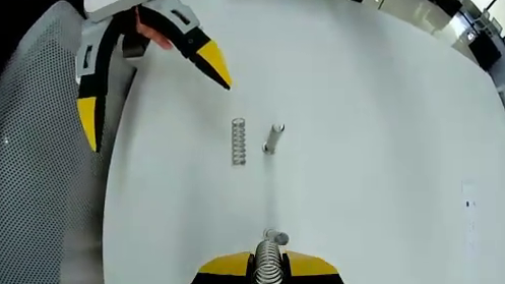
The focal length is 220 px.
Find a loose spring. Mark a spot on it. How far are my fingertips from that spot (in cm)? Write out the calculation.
Where the fingertips would meet: at (266, 259), depth ≈ 12.5 cm
Loose spring: at (239, 142), depth ≈ 24.5 cm
Ahead = object depth - fingertip depth = 24.5 - 12.5 = 12.0 cm
Right of the fingertips ≈ -2.8 cm
Down from the fingertips ≈ -8.3 cm
Distance = √(ahead² + right² + down²) = √(12.0² + (-2.8)² + (-8.3)²) = 14.9 cm
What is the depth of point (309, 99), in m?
0.275
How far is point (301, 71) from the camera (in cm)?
28.9
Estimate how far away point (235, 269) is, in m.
0.088
